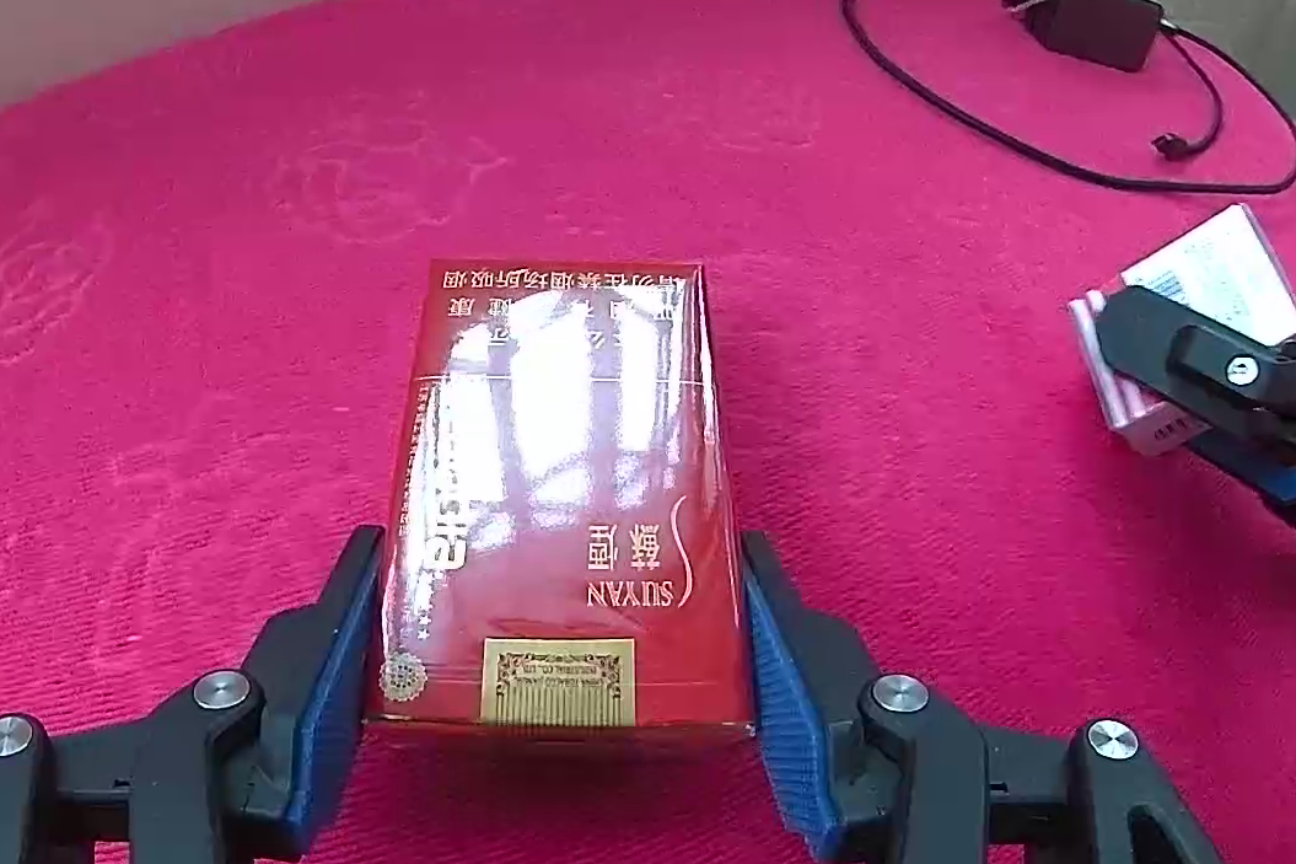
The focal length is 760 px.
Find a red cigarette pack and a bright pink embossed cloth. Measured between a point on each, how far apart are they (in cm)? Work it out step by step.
Red cigarette pack: pixel (559, 500), depth ≈ 10.5 cm
Bright pink embossed cloth: pixel (197, 427), depth ≈ 13.7 cm
Difference across the image ≈ 7.1 cm
Depth difference = 13.7 − 10.5 = 3.2 cm
Straight-line distance = √(difference across the image² + depth difference²) = √(7.1² + 3.2²) = 7.8 cm
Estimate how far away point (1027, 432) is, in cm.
13.7
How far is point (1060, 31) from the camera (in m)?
0.25
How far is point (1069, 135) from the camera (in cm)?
21.0
